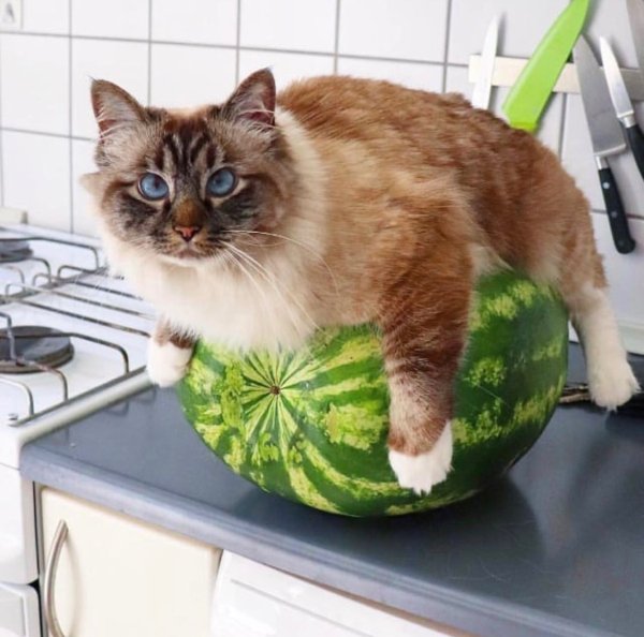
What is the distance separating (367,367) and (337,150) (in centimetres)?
22

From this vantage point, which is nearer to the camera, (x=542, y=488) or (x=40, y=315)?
(x=542, y=488)

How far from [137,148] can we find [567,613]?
0.56 m

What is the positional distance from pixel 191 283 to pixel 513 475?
1.39 feet

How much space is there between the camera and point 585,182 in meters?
1.43

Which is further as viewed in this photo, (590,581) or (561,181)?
(561,181)

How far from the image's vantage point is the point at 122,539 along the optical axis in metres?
1.03

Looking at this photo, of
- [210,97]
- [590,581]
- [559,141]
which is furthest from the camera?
[210,97]

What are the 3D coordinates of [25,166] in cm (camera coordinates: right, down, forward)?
(-60, -31, 195)

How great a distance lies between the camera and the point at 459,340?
0.90 meters

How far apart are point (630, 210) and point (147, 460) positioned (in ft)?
2.61

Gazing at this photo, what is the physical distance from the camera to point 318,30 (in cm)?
157

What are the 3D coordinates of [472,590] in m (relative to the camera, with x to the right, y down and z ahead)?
(0.13, 0.24, 0.84)

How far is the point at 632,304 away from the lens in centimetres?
144

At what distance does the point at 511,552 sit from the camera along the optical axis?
910 mm

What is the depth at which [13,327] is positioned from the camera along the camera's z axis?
1.36 m

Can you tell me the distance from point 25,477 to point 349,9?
893 mm

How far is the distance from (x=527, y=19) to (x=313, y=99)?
528 mm

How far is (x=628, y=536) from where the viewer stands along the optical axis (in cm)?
94

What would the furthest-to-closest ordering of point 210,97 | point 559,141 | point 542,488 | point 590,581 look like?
point 210,97 > point 559,141 > point 542,488 > point 590,581

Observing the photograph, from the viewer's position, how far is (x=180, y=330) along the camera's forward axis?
0.99 meters

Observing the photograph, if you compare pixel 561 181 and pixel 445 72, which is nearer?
pixel 561 181

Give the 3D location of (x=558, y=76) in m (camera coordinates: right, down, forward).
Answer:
(0.34, -0.35, 1.39)
